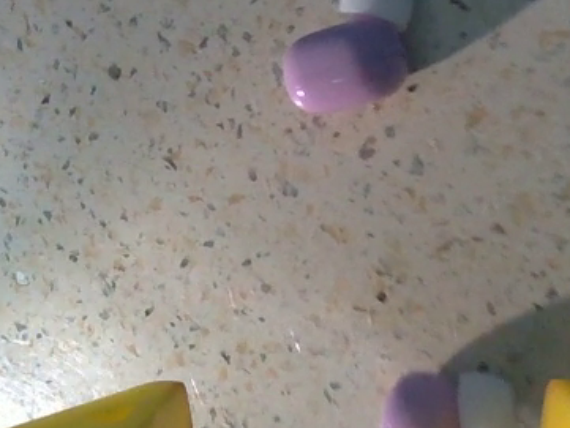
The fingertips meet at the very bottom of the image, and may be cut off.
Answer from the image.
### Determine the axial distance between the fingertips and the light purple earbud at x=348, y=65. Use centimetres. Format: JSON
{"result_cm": 2.8}

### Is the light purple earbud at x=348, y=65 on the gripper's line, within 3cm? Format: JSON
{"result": false}

